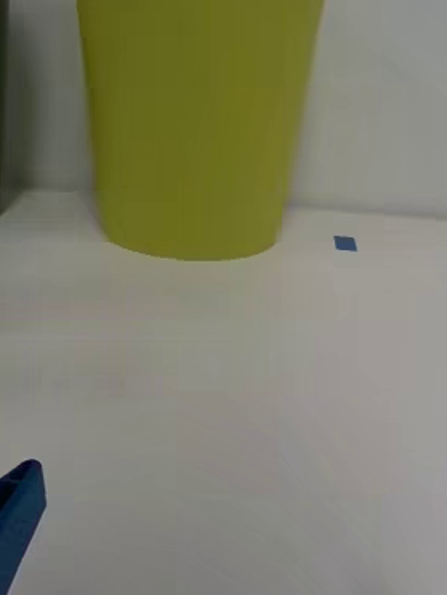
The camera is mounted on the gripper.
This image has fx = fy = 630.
How far back from the lens is the light green bin located at (197, 95)? Answer "NOT_FOUND" if you can't see it.

Judging by eye, the light green bin located at (197, 95) is 44.3 cm from the camera.

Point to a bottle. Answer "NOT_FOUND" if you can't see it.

NOT_FOUND

In this picture, how far from the camera is the spot at pixel (84, 313)?

The range from the camera to the spot at pixel (84, 313) is 40.7 cm.

Can you tell if the spot at pixel (199, 416) is more than 20 cm away from the camera? Yes or no?

yes

